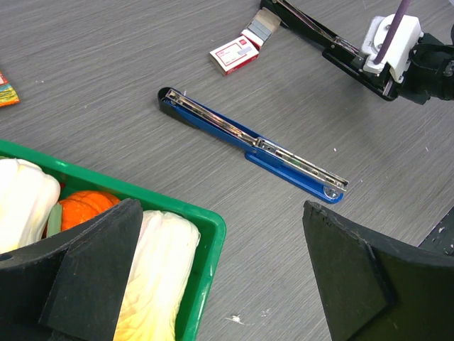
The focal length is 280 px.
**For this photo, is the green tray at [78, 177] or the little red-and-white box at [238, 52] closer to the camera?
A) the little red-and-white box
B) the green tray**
B

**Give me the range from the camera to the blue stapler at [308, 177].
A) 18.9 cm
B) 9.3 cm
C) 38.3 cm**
C

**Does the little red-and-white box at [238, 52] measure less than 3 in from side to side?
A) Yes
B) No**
A

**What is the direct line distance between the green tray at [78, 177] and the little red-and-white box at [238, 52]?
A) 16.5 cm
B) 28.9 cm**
B

